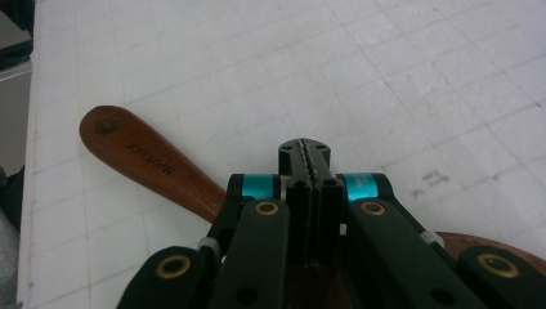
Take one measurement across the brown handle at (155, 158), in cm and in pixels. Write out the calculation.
Real size: about 2.1 cm
Edge pixels: (139, 183), (167, 141)
Size in the image = sqrt((167 - 139)^2 + (183 - 141)^2) = 50 px
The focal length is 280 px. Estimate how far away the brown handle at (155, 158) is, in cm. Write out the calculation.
Distance from the camera = focal length * real size / size in the image = 280 * 2.1 / 50 = 11.8 cm
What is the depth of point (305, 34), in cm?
14.7
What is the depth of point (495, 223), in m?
0.095
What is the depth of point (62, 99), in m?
0.147
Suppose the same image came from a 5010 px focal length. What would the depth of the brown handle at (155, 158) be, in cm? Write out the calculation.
Distance from the camera = focal length * real size / size in the image = 5010 * 2.1 / 50 = 210.4 cm
